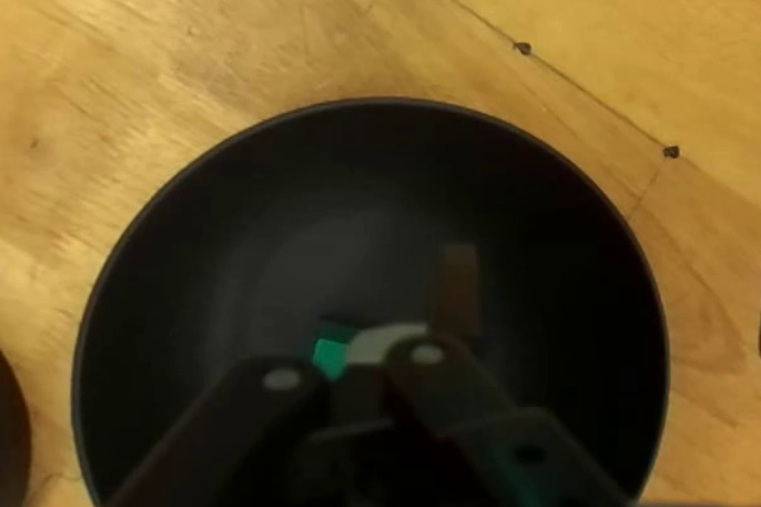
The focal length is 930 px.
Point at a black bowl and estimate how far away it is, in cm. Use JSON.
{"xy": [391, 161], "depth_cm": 30.4}
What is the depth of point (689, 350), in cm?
35.3
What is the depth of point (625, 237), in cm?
27.3
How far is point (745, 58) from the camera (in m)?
0.348
